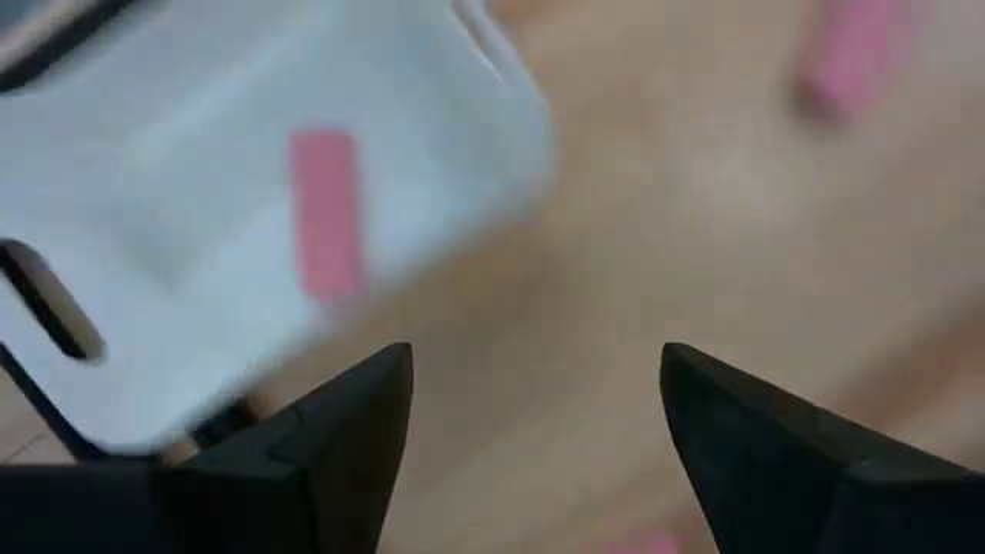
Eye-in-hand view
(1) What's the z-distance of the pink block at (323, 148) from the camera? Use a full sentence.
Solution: The pink block at (323, 148) sits 9.4 in from the camera.
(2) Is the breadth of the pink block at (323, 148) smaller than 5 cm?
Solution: yes
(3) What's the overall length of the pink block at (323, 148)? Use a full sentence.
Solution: The estimate for the length of the pink block at (323, 148) is 3.2 in.
